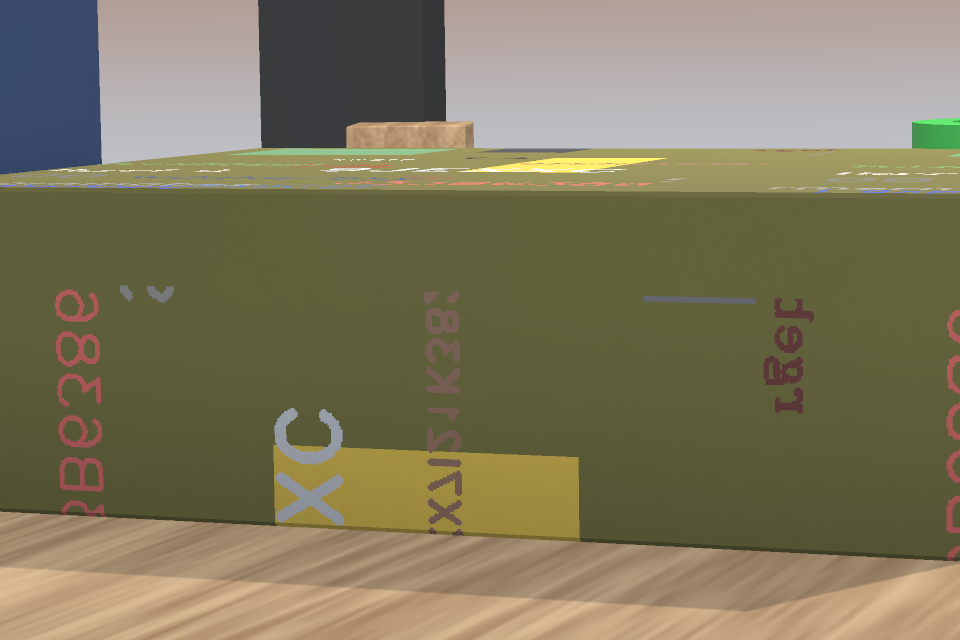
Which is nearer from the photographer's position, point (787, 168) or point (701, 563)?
point (701, 563)

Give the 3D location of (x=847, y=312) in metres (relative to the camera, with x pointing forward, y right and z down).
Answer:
(0.469, 0.059, -0.001)

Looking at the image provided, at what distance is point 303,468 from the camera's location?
50.7cm

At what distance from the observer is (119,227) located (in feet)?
1.69

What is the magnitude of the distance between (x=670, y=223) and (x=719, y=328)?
0.02 meters

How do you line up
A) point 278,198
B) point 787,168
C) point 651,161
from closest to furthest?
point 278,198 < point 787,168 < point 651,161

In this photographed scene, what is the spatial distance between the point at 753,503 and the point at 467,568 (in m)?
0.05

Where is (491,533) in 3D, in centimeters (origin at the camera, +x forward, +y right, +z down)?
(49.5, 0.2, 3.6)

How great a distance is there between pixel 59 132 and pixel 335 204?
1160 millimetres

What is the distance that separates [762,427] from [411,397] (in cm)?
6.2

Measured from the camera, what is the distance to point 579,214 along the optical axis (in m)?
0.48

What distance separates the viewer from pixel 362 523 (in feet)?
1.65

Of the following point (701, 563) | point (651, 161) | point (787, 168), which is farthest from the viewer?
point (651, 161)

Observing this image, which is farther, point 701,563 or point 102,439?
point 102,439

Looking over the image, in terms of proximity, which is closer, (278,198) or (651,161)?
(278,198)

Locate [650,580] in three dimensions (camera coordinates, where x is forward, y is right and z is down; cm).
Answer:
(45.6, 2.7, 4.1)

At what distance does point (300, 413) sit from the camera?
1.659ft

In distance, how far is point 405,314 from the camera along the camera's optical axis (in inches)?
19.56

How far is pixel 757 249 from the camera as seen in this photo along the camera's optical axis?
0.47 metres

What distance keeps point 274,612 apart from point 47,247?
112 mm

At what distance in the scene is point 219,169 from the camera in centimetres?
57.8

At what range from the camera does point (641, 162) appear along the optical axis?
0.58 meters
